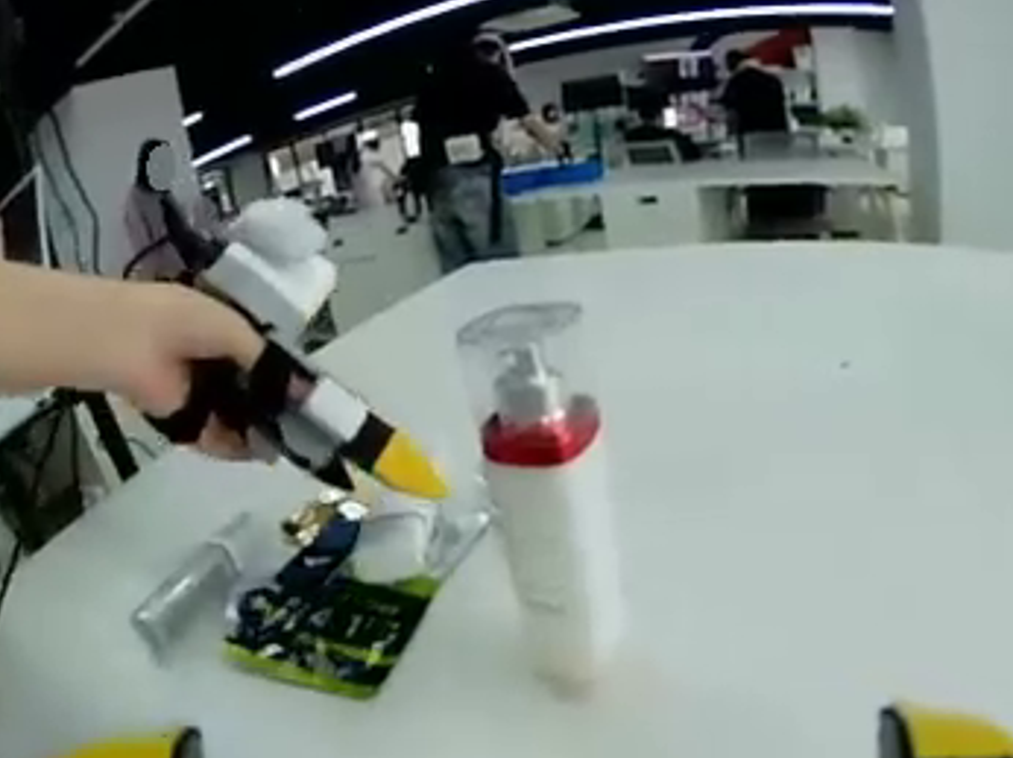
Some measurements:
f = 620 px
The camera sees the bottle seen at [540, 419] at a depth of 21.2 centimetres.
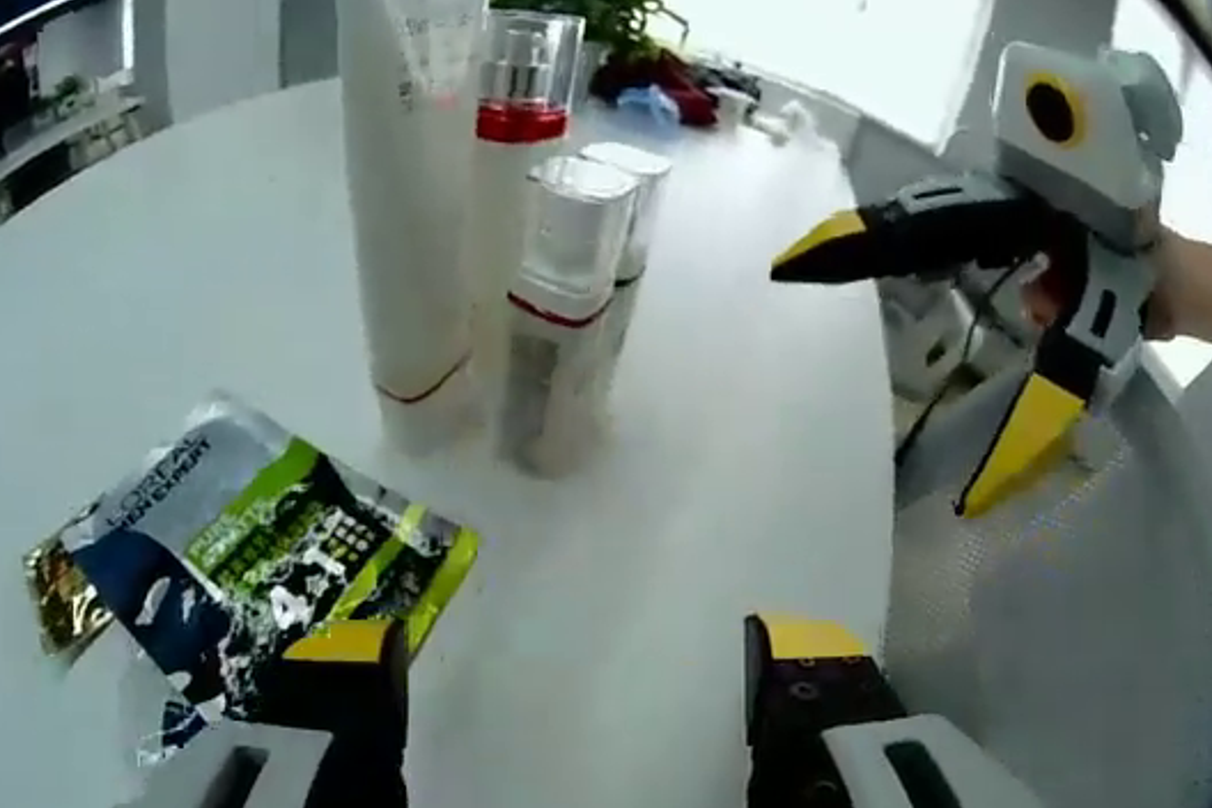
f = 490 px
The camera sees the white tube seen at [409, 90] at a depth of 9.7 centimetres.
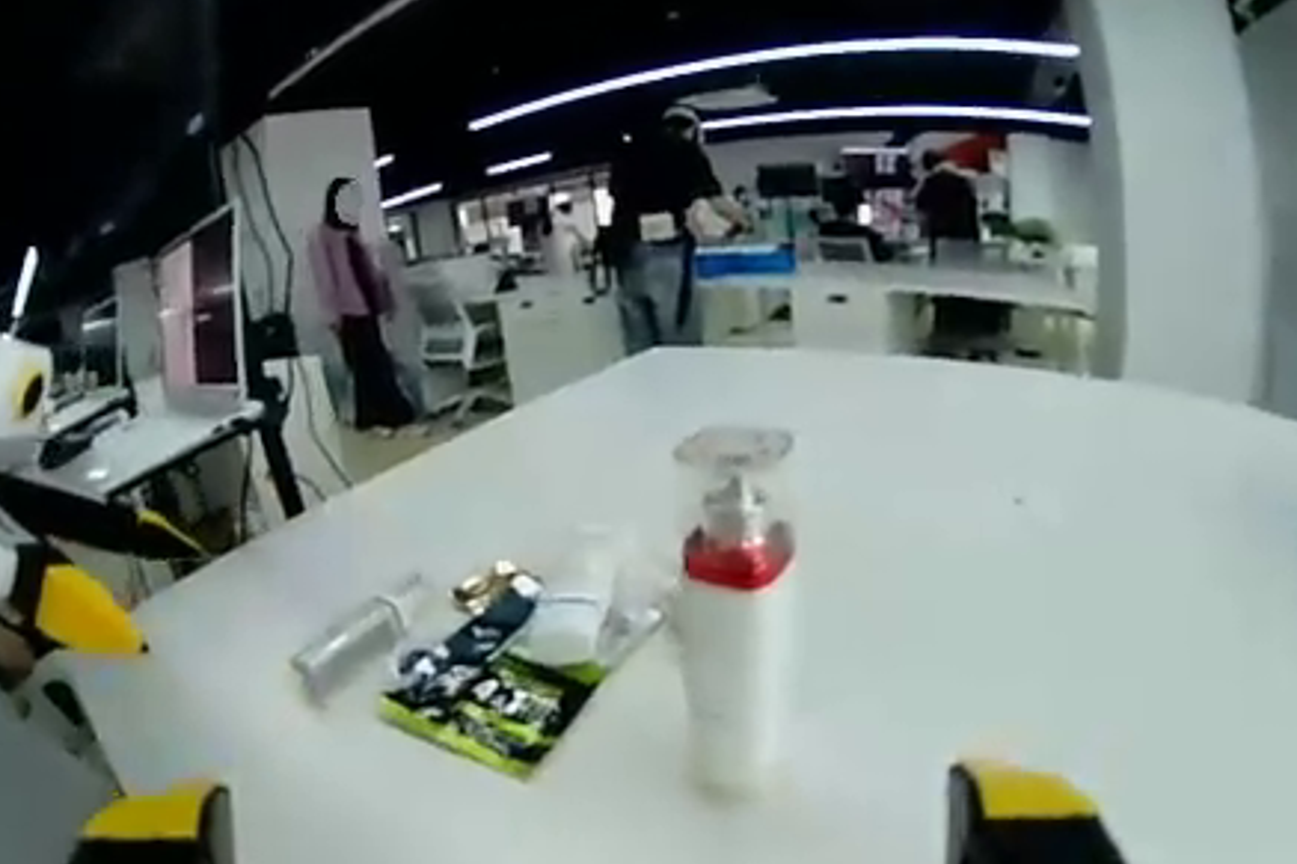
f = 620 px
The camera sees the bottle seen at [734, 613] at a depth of 22.2 centimetres.
